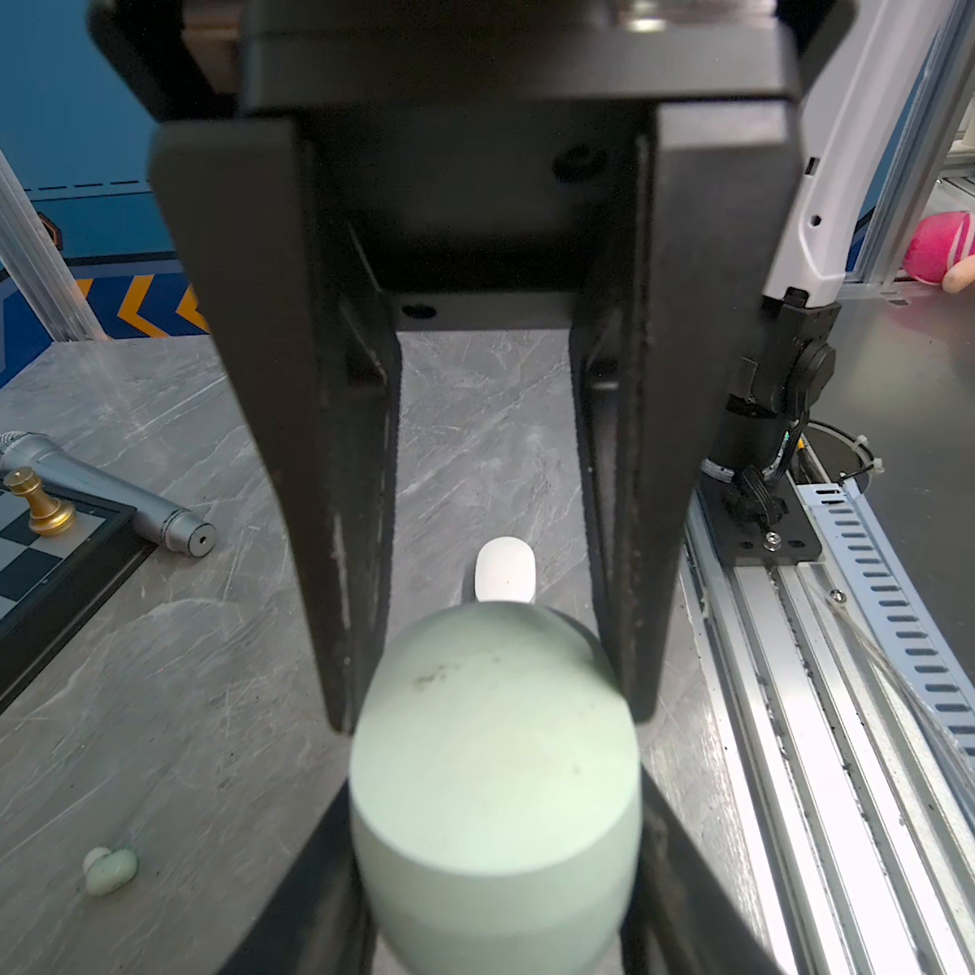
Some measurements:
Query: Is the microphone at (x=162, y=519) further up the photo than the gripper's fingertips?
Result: yes
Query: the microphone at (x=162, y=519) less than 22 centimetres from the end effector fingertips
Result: no
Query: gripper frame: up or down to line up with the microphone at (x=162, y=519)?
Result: down
